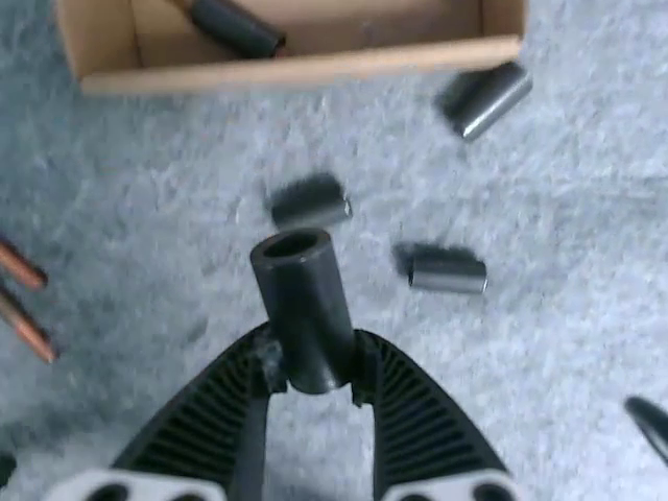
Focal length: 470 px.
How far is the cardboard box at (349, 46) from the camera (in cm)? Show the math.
Real span ≈ 15.2 cm
Endpoints: (65, 46), (520, 46)
Span in pixels = 520 − 65 = 455 px
Distance = focal length × real span ÷ span in pixels = 470 × 15.2 ÷ 455 = 15.7 cm
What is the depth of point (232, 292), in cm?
23.7
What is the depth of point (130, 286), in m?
0.238
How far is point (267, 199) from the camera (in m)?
0.225
